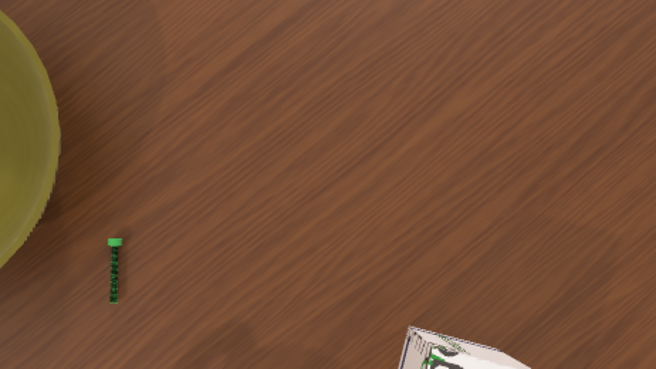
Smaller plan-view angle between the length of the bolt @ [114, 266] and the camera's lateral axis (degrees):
90°
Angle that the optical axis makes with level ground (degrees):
83°
